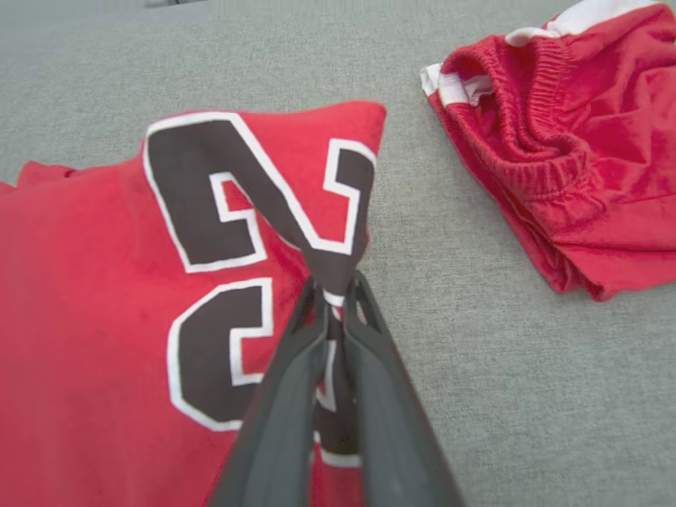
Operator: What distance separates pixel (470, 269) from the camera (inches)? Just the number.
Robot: 6.8
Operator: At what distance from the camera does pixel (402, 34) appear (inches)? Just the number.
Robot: 9.9
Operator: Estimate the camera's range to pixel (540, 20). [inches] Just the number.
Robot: 10.3
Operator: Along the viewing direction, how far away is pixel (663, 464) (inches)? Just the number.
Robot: 5.6
